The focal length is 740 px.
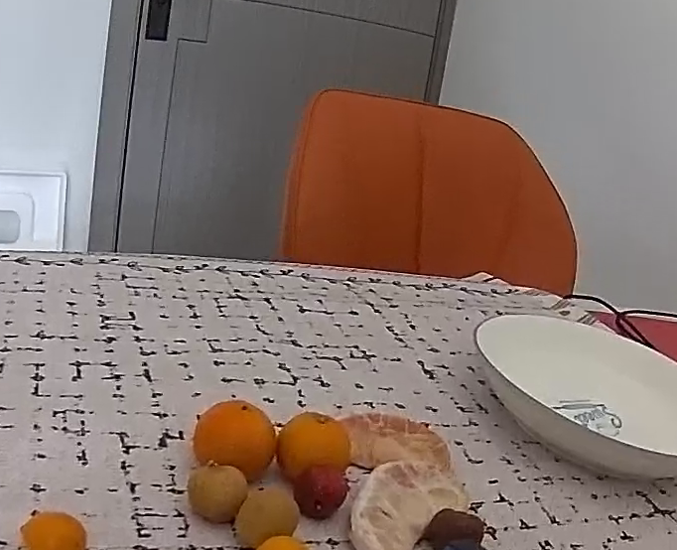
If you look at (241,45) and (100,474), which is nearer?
(100,474)

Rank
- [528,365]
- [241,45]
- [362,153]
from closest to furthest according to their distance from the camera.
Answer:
[528,365] → [362,153] → [241,45]

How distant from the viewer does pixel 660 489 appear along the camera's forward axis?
43.7 cm

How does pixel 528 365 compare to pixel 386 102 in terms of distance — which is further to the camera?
pixel 386 102

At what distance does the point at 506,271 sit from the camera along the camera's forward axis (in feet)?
3.527

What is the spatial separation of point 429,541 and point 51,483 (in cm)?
18.2

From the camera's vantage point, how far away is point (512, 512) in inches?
14.83

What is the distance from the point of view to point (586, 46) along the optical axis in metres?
1.469

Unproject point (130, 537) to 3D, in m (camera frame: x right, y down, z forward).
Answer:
(-0.088, 0.112, 0.294)

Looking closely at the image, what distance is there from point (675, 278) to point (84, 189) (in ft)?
4.477

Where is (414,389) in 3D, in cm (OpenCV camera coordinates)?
(5.2, 7.5, 49.1)

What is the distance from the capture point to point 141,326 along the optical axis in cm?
50.0

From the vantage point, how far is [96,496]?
316mm

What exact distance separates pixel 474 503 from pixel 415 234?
69.6 centimetres

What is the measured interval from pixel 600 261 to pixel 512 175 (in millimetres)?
445

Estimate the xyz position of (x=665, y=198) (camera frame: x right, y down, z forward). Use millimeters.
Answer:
(607, -154, 1267)

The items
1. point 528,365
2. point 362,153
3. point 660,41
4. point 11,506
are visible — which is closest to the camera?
point 11,506

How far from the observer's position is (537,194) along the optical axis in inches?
42.51

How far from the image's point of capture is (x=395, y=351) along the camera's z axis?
0.544 meters

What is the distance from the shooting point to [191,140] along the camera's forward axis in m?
1.823

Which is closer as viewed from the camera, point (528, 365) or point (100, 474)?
point (100, 474)

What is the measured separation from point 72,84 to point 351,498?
5.167 ft

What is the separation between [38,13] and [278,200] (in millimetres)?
784
